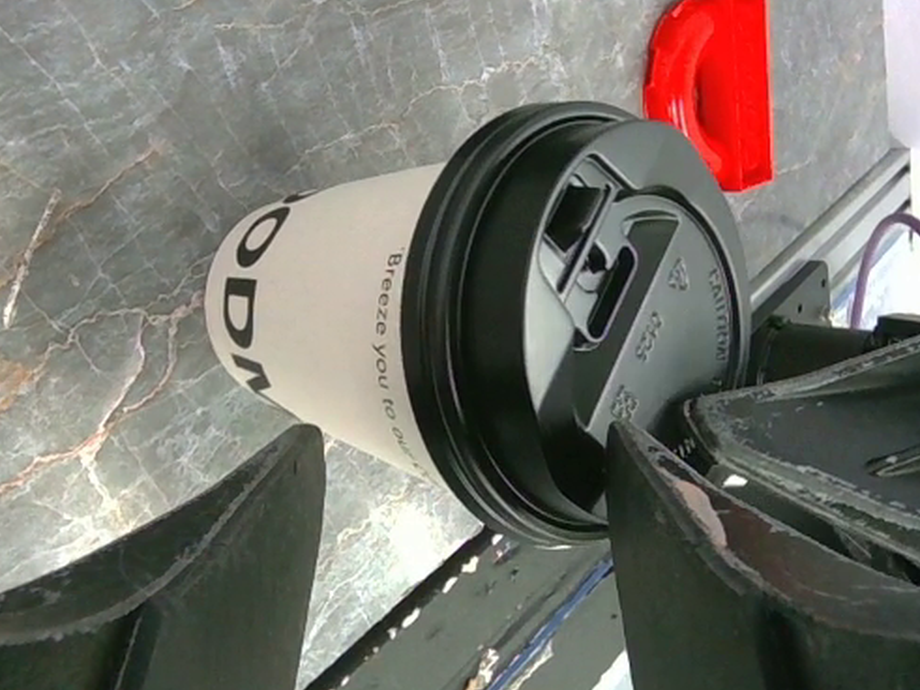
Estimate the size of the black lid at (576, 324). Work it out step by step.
Actual size ≈ 8.6 cm
Endpoints: (576, 104), (576, 540)
Size in pixels = 540 − 104 = 436 px
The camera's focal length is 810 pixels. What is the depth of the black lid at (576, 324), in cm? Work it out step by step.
Distance = focal length × actual size / size in pixels = 810 × 8.6 / 436 = 16.0 cm
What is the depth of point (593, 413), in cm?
15.4
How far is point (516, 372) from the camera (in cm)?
13.8
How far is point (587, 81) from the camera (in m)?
0.339
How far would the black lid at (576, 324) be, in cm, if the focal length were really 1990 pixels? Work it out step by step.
Distance = focal length × actual size / size in pixels = 1990 × 8.6 / 436 = 39.3 cm
